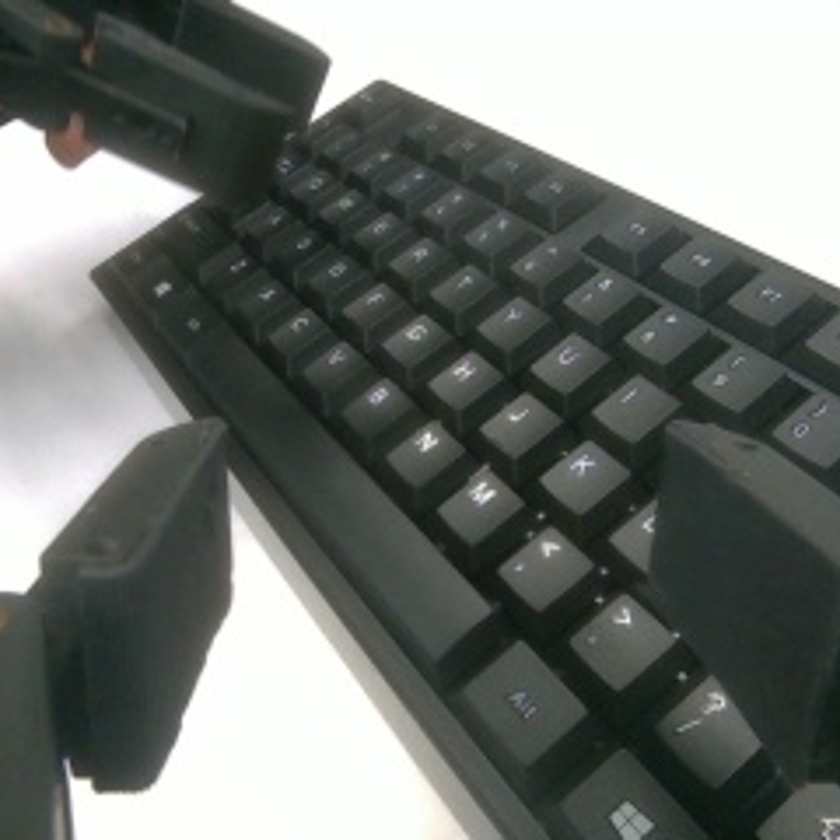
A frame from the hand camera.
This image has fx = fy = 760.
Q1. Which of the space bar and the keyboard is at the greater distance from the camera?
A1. the keyboard

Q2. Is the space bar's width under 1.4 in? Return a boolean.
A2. true

